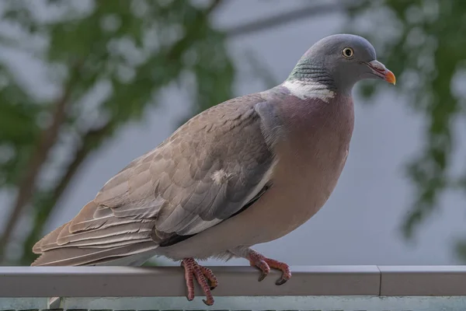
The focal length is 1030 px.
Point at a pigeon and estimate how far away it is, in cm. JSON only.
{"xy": [227, 174], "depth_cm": 86.3}
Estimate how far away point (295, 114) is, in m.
0.864
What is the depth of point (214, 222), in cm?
86.2
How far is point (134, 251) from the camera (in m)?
0.877
